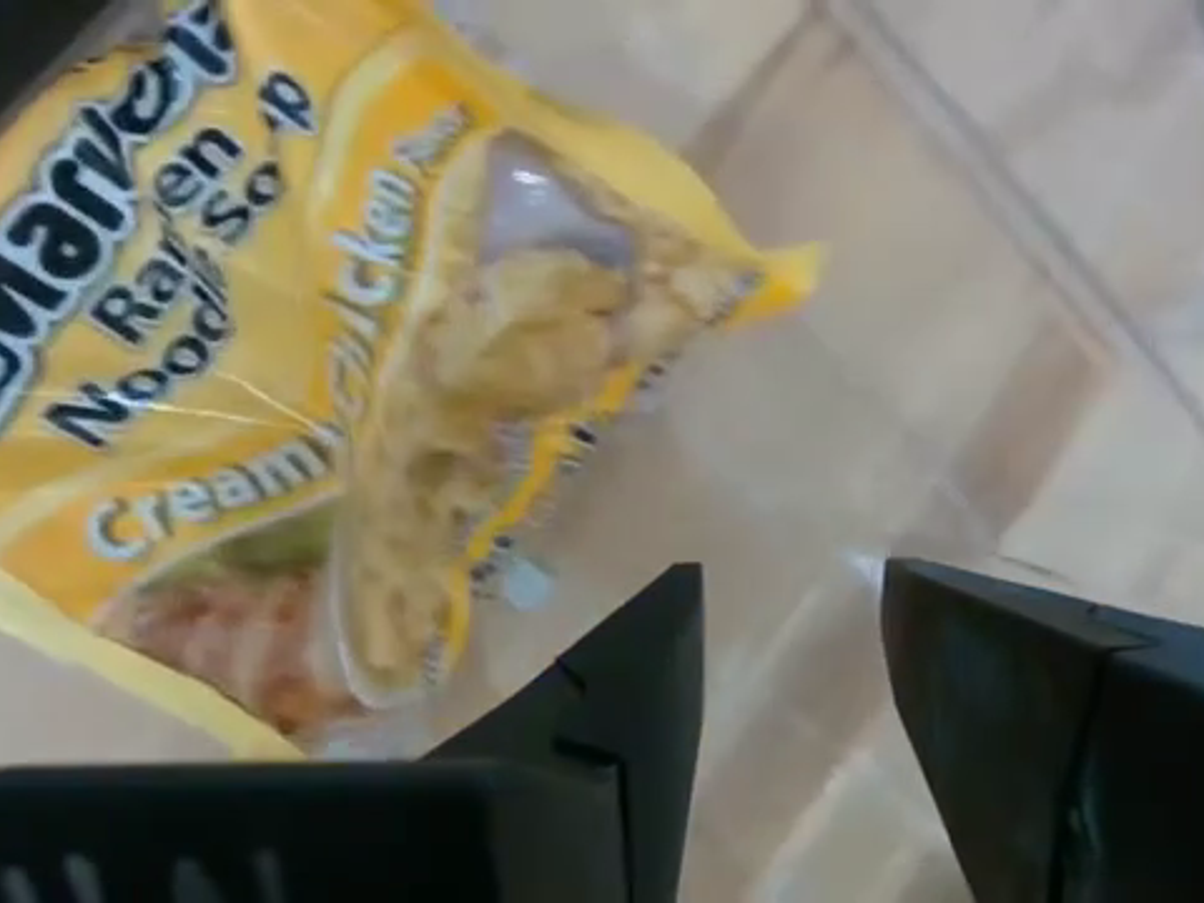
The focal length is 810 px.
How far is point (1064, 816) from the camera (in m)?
0.062
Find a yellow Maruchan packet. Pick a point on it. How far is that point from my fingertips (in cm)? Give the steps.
Where the fingertips would meet: pixel (791, 601), depth ≈ 11.0 cm
Yellow Maruchan packet: pixel (309, 377), depth ≈ 11.8 cm
Forward = object depth - fingertip depth = 11.8 - 11.0 = 0.8 cm
Right of the fingertips ≈ -6.9 cm
Down from the fingertips ≈ -3.1 cm
Straight-line distance = √(forward² + right² + down²) = √(0.8² + (-6.9)² + (-3.1)²) = 7.6 cm
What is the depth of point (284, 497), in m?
0.120
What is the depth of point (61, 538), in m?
0.120
